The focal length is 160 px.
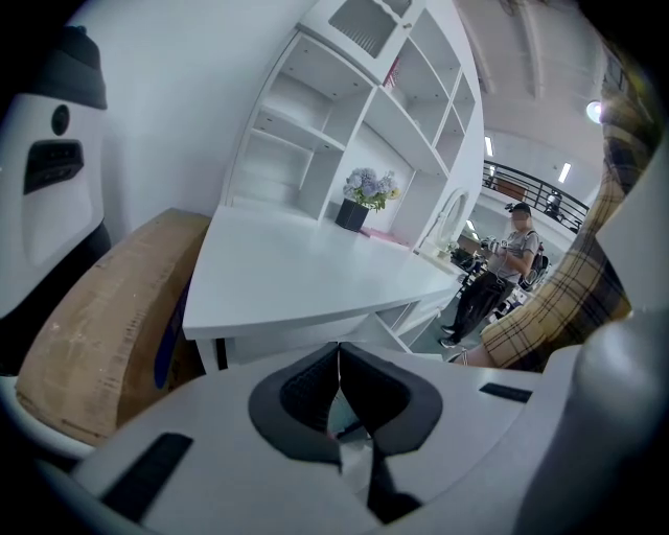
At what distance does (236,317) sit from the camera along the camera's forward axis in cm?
10.8

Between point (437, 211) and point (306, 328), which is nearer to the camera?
point (306, 328)

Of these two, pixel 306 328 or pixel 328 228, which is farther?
pixel 328 228

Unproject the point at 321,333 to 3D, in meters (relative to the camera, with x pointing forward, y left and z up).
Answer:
(0.329, 0.030, -0.147)

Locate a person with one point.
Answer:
[502, 273]

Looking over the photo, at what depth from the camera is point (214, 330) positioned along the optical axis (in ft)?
0.307

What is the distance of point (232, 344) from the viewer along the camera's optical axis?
0.187 m

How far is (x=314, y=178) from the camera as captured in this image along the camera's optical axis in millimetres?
530

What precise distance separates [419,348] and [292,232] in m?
1.783

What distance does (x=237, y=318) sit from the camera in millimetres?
108

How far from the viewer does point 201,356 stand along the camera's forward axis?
0.395ft

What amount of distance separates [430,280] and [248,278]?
499 mm

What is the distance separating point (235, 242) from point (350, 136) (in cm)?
43.9

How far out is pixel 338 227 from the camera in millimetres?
612

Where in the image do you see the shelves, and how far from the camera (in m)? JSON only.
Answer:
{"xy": [355, 126], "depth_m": 0.376}

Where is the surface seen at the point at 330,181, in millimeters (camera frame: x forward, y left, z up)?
(451, 14, 263)

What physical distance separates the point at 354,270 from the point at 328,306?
13.1cm

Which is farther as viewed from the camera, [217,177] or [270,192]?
[270,192]

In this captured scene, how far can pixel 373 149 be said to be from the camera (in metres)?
0.686
